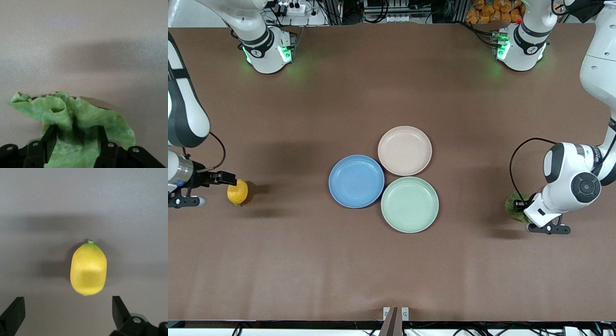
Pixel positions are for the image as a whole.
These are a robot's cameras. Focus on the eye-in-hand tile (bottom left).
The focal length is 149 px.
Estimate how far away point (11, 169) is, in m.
0.263
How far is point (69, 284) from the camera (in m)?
0.304
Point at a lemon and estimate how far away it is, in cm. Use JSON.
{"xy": [89, 268], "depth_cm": 23.3}
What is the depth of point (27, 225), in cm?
28.4
